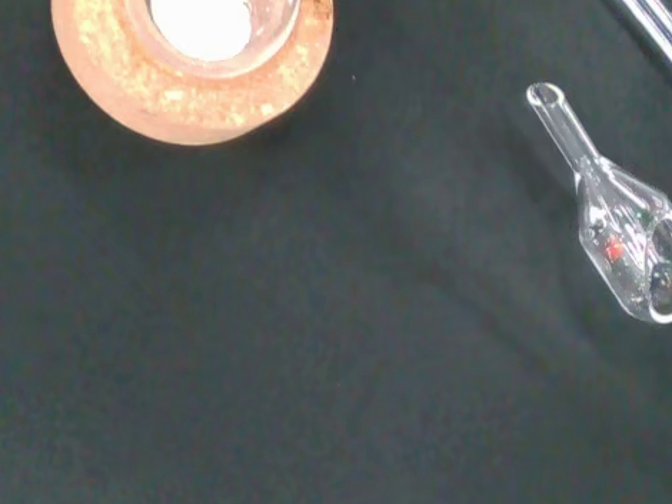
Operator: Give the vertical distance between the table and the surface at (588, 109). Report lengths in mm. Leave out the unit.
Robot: 0
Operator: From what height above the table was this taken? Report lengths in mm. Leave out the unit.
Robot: 266
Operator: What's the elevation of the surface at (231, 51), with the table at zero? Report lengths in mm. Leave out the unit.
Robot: 29
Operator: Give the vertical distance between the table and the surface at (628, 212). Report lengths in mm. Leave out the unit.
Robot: 20
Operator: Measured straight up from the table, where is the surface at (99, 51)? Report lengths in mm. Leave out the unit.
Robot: 26
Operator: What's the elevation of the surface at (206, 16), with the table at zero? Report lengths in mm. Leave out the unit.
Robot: 31
